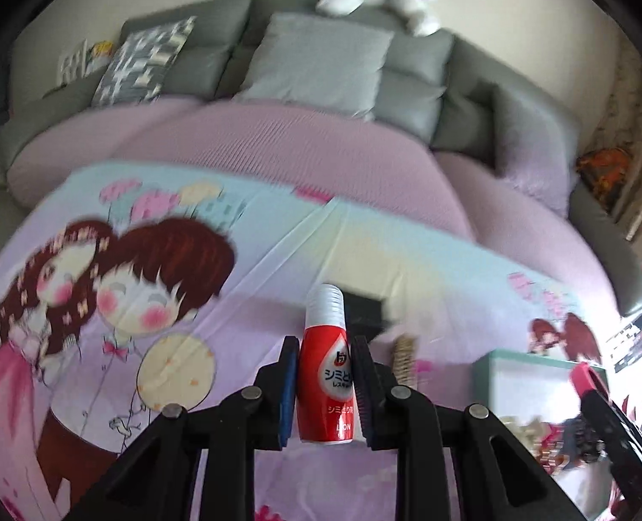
depth to point (302,202) - 32.2 centimeters
point (467,184) to point (340,424) straight line - 67.5 centimeters
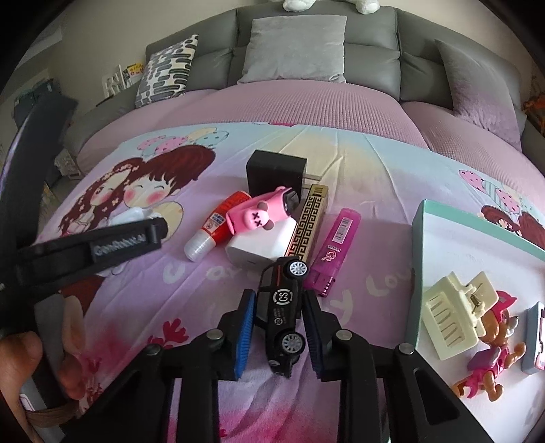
depth to point (184,158) - 27.4 centimeters
point (385,361) to point (419,284) straight line - 6.7 centimeters
